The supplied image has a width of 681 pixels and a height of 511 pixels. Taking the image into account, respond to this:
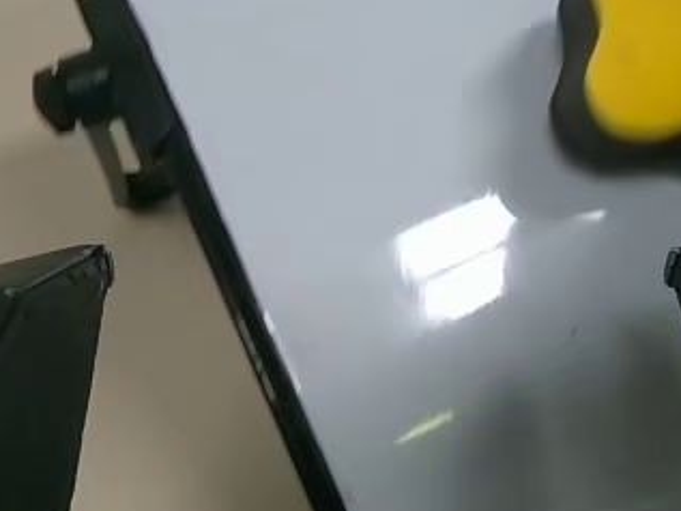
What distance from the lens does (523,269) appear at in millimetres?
144

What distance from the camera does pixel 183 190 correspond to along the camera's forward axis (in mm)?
145

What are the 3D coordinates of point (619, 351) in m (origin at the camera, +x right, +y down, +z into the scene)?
(0.046, 0.016, 0.141)

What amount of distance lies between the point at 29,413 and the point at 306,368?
0.07 metres

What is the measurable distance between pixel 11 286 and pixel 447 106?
0.09 metres

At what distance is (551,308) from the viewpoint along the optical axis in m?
0.14

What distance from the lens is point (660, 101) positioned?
134mm

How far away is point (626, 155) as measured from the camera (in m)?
0.14

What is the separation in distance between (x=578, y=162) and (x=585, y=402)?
0.04 meters

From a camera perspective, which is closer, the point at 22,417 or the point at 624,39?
the point at 22,417

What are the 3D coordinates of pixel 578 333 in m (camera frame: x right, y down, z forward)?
(0.039, 0.013, 0.142)

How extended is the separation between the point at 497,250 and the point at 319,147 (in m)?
0.04

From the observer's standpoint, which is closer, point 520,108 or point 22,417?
point 22,417

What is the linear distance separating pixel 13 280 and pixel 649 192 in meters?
0.11

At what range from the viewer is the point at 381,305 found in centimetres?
14.1

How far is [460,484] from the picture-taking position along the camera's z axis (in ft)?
0.44

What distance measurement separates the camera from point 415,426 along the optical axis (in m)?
0.14

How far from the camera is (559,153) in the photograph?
0.15m

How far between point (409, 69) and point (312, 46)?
1.8 cm

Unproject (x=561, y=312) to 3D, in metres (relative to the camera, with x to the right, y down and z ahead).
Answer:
(0.036, 0.009, 0.143)
